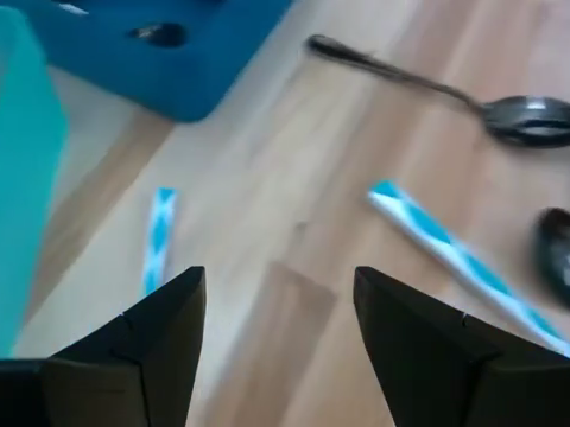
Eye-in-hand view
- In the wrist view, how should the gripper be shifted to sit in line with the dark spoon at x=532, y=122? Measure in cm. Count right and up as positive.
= [+15.1, +3.2]
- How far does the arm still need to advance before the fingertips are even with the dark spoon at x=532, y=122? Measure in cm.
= 12.3
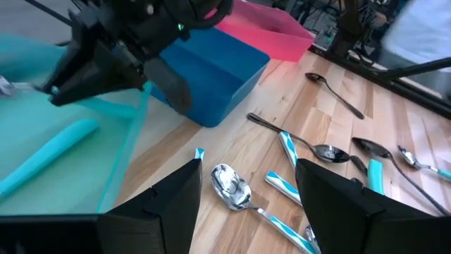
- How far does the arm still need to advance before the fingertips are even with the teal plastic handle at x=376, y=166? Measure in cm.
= 21.4
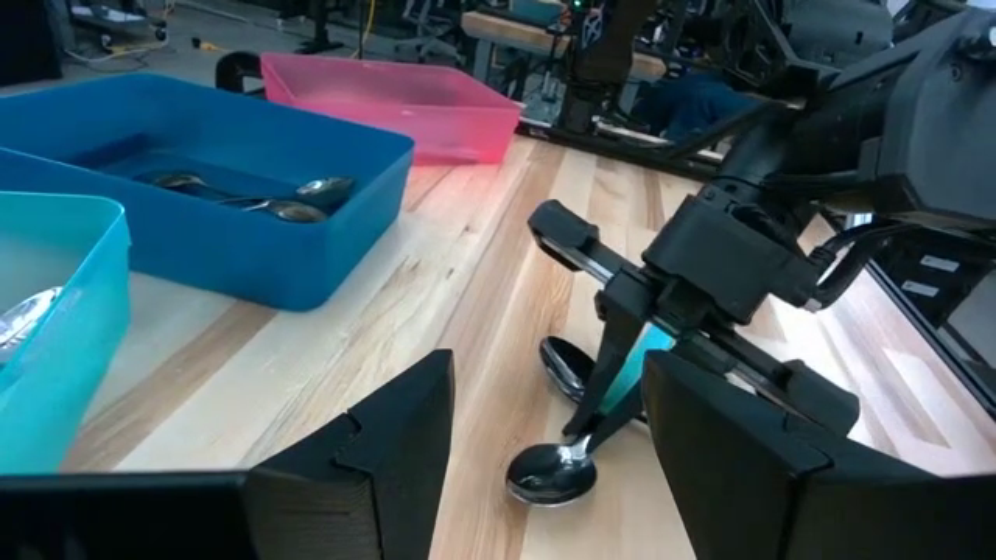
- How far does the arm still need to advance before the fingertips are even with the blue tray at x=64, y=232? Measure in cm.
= 14.8
